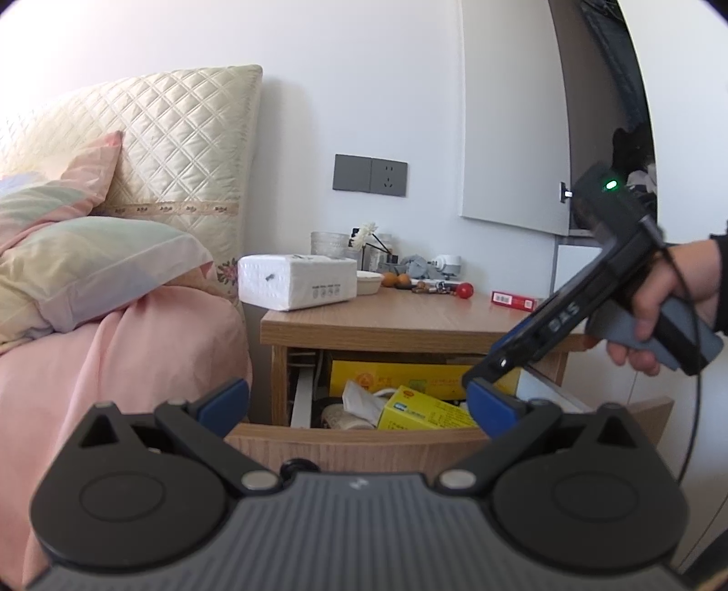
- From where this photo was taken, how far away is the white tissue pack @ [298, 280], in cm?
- Close to 35.7 cm.
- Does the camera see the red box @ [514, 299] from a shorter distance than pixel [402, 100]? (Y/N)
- Y
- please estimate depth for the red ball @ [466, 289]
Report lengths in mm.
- Approximately 577 mm.
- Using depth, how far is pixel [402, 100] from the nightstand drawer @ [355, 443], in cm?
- 79.2 cm or so.
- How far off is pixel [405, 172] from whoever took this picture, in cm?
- I'd estimate 74.9 cm.
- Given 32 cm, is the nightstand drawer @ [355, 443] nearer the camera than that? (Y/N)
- Y
